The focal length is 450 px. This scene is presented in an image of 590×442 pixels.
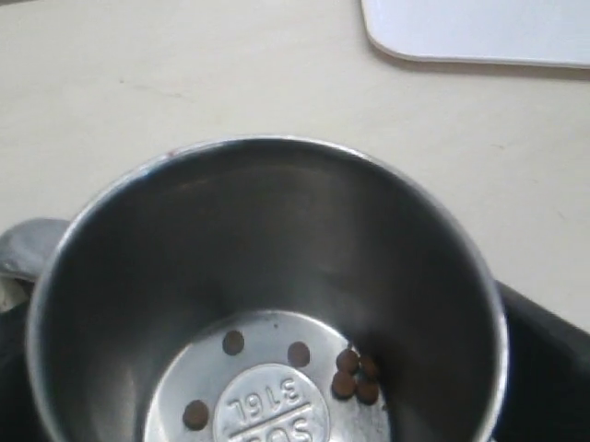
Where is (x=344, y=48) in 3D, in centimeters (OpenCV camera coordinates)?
(3.3, -9.7, 29.1)

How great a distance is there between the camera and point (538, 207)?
20.2cm

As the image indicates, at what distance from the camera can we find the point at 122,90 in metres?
0.248

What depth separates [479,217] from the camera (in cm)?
19.7

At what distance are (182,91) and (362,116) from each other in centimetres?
9.9

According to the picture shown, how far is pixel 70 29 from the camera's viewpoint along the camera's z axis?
0.290 meters

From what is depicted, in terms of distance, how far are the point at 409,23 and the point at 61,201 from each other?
24.5 centimetres

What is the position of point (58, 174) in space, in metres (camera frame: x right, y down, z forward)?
(-0.104, -0.011, 0.203)

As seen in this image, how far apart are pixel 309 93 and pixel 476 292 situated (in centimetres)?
18.3

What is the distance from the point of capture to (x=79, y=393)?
9.1cm

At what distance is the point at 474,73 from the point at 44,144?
240 millimetres

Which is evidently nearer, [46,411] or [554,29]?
[46,411]

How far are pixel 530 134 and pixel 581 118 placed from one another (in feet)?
0.122

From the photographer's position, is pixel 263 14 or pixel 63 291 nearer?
pixel 63 291

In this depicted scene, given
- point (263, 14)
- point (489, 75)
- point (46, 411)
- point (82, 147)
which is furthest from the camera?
point (263, 14)

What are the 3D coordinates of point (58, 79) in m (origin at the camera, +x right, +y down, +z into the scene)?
(-0.129, -0.066, 0.252)

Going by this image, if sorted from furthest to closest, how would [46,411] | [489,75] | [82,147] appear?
[489,75]
[82,147]
[46,411]

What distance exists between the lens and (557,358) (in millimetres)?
77

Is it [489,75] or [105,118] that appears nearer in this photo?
[105,118]

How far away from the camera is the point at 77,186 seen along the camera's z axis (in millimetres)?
199

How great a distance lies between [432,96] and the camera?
0.258 m

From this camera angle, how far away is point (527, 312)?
94 millimetres

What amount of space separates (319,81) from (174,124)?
3.46 inches
